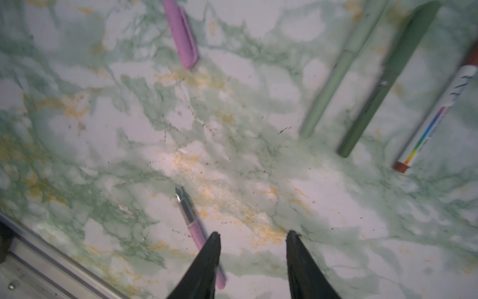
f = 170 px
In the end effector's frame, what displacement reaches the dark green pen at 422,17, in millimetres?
Right: 143 mm; up: 115 mm; forward: 105 mm
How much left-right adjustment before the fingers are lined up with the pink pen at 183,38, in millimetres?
Left: 64 mm
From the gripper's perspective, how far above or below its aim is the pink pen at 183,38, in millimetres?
Up: 101 mm
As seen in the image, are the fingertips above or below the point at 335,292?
Above
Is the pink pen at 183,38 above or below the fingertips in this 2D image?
Above
